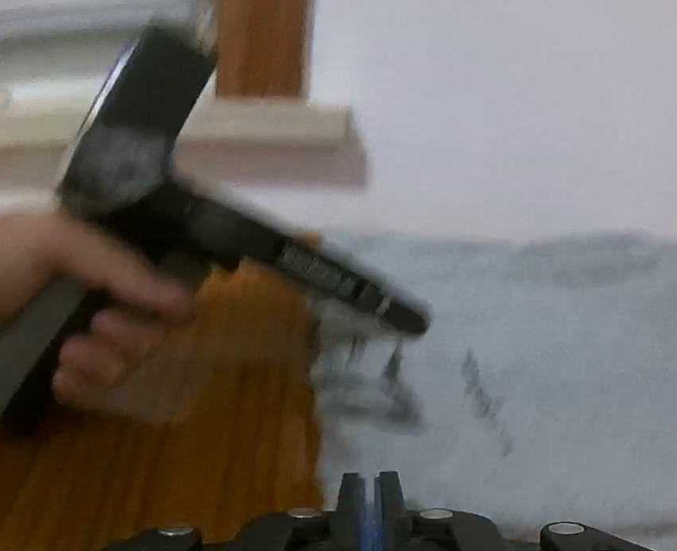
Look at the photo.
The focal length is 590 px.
What's the z-distance of the spot at (353, 28) from the camera?
Answer:
18.8 inches
From the camera, how far is the spot at (280, 154)?
Answer:
20.2 inches
Depth estimate for the spot at (88, 19), please.
Answer:
19.4 inches
Please tell me the depth of the spot at (201, 153) as seen from the camera.
Answer:
20.0 inches
Tell me how far it is between the spot at (253, 49) and the spot at (353, 28).
Answer:
3.3 inches
